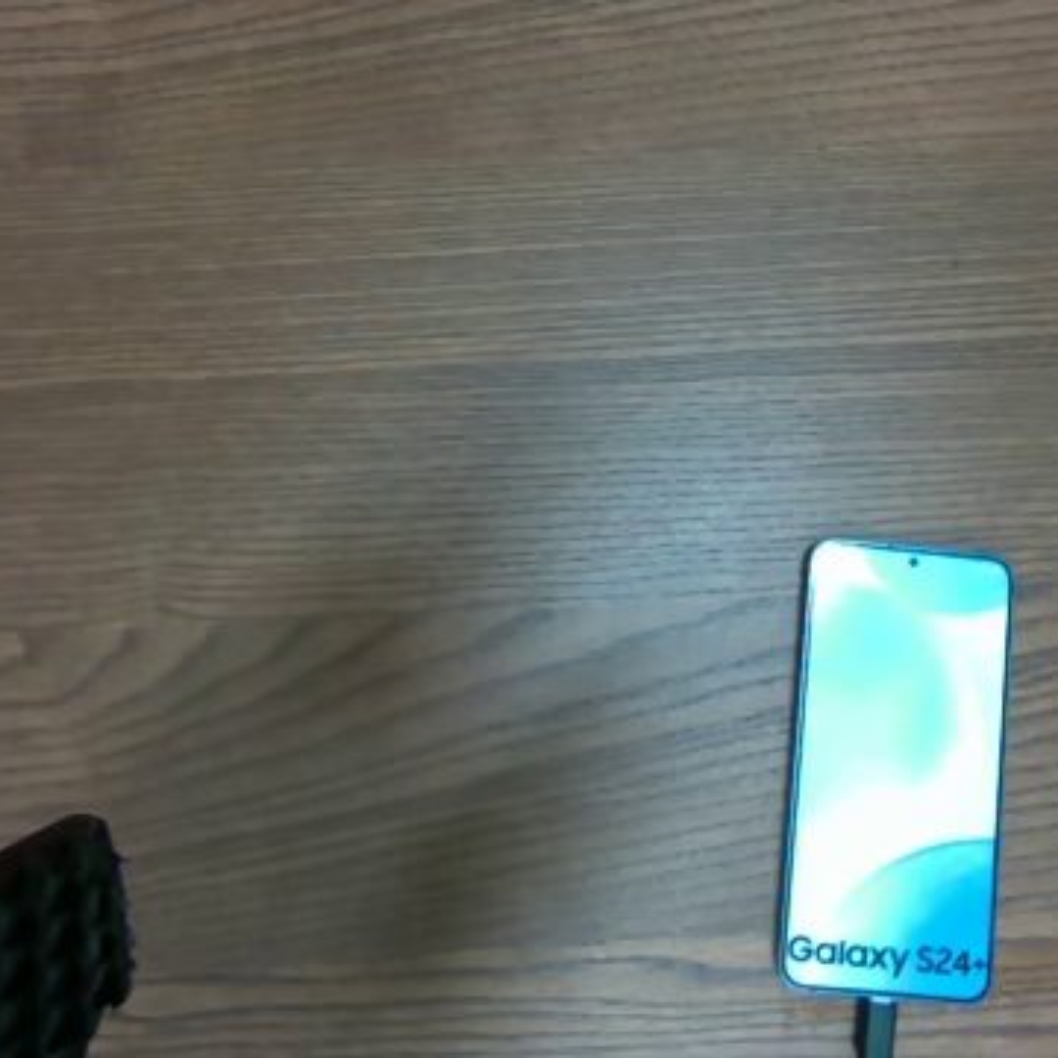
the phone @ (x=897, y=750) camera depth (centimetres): 34.1
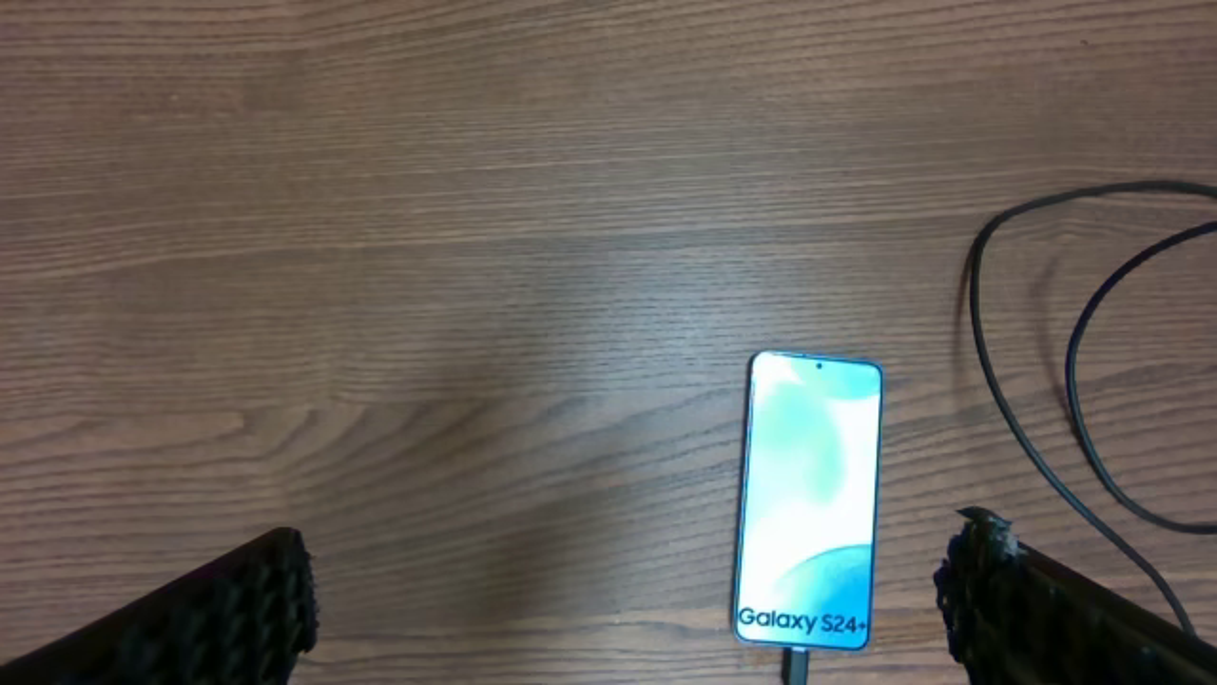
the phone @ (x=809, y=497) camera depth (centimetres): 34.1
